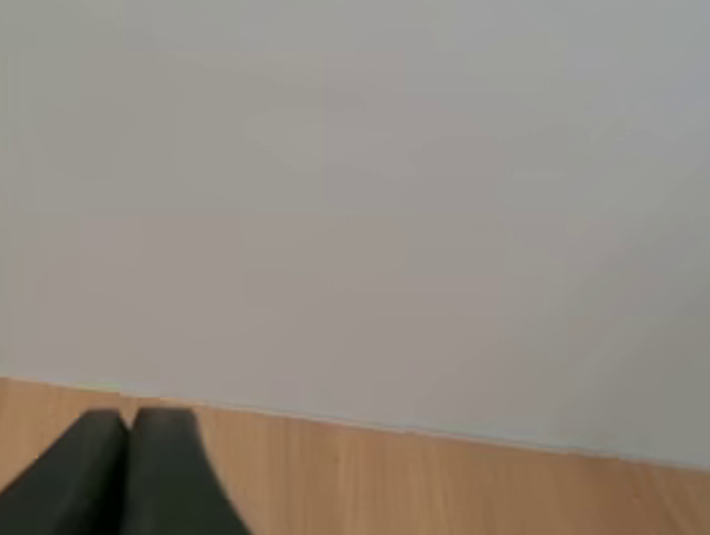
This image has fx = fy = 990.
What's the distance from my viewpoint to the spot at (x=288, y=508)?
About 46.0 centimetres from the camera.
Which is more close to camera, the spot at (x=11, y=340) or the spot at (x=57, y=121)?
The spot at (x=57, y=121) is in front.
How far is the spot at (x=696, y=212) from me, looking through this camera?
I'd say 45.2 centimetres.
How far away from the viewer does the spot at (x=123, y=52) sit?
Somewhere near 38.4 centimetres.
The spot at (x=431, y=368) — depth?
Maybe 49.5 centimetres.
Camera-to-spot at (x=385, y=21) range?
I'd estimate 38.6 centimetres.
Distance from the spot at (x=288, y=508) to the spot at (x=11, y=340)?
approx 15.5 centimetres
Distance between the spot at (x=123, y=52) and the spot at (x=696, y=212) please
It comes to 25.9 centimetres.
